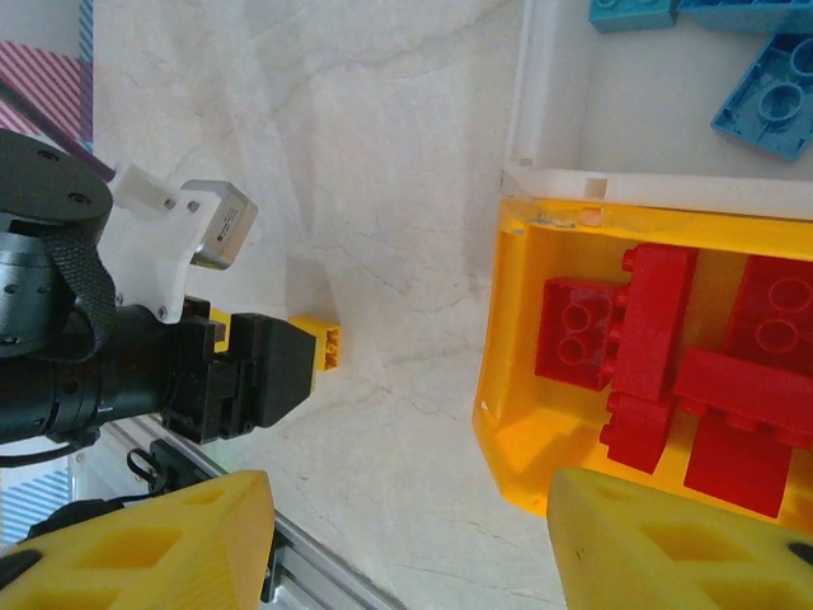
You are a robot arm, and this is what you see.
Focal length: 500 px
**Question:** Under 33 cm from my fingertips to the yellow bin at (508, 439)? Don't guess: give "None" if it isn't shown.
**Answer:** Yes.

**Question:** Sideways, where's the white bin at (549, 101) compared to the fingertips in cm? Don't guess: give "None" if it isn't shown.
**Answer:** 6.0 right

